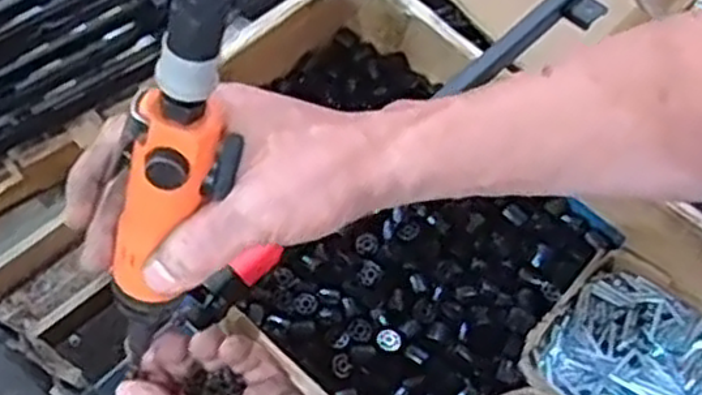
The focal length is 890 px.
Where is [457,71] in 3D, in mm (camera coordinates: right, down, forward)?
(96, -116, 858)

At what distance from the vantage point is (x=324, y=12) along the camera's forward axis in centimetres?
92.7

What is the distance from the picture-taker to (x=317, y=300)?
81.0cm

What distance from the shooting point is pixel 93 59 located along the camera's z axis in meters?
1.69

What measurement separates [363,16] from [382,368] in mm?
355

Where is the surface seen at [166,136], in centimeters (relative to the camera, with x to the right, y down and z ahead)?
(-8.0, -2.6, 37.7)

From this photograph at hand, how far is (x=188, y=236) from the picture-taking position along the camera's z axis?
40.3 centimetres

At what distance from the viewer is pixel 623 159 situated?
44.0 centimetres

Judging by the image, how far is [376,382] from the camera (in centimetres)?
78.6

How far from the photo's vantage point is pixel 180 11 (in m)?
0.34

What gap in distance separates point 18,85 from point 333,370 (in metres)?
1.05

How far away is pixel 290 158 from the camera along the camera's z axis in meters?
0.41

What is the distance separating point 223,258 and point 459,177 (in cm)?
11.9

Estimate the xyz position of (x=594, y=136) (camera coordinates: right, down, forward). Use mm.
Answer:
(112, -28, 435)

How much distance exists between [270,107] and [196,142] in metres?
0.05

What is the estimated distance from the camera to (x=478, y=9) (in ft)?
3.08
